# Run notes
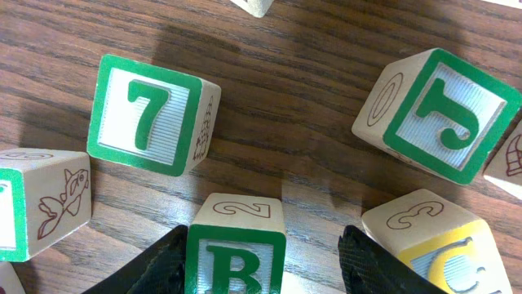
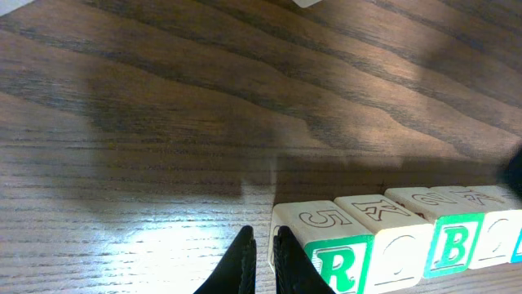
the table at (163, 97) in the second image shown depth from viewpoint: 0.092 meters.
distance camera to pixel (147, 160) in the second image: 0.095 meters.
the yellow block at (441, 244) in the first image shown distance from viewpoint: 0.079 meters.
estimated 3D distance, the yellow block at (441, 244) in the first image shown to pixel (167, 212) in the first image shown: 0.100 meters.
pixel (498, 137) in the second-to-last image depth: 0.075 meters.
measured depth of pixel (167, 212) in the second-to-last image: 0.112 meters.
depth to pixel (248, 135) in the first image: 0.106 meters.
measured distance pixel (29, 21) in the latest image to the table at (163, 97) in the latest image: 0.041 meters.
